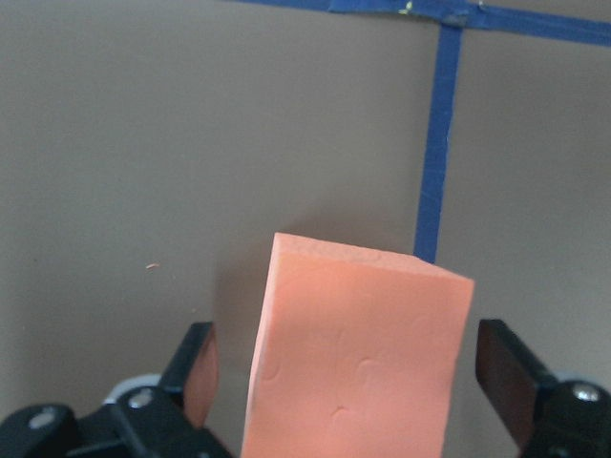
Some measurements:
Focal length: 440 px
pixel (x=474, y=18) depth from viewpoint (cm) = 19
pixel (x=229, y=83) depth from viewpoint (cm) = 18
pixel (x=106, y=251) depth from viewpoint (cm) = 18
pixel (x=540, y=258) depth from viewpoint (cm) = 20
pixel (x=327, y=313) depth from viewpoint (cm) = 13
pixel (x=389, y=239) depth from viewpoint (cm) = 19
